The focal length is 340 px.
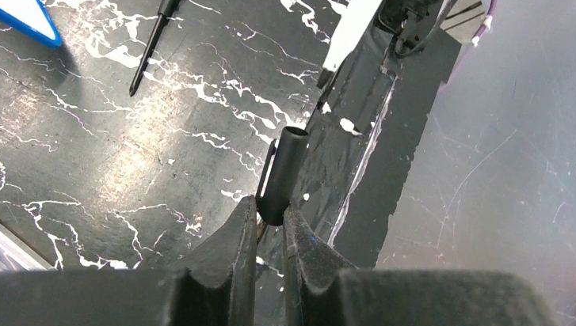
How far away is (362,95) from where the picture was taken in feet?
1.24

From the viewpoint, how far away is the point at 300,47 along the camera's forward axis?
364 mm

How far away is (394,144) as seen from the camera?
38.0 centimetres

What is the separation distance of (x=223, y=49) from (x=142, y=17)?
3.17 inches

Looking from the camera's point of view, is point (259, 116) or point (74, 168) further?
point (259, 116)

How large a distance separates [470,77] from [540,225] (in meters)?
0.20

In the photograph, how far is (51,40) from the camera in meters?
0.26

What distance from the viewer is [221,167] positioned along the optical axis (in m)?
0.32

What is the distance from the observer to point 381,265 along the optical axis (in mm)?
351

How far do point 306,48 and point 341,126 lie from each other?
0.09 metres

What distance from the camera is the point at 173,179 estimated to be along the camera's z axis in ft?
0.99

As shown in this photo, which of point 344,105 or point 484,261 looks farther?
point 484,261

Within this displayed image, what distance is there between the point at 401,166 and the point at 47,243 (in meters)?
0.34

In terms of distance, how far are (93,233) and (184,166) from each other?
3.61 inches

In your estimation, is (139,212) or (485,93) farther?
(485,93)

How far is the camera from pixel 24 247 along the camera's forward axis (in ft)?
0.82

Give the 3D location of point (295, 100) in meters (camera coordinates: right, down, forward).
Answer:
(0.007, -0.064, 0.351)

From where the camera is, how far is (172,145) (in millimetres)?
306

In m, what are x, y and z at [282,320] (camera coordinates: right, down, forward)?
(-0.005, 0.144, 0.313)

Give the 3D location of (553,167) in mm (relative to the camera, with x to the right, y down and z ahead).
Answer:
(345, 6, 454)

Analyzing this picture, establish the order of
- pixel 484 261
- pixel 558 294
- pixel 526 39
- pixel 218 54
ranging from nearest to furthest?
1. pixel 218 54
2. pixel 484 261
3. pixel 558 294
4. pixel 526 39

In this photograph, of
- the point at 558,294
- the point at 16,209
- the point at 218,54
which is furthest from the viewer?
the point at 558,294

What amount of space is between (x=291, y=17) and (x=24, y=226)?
314 millimetres
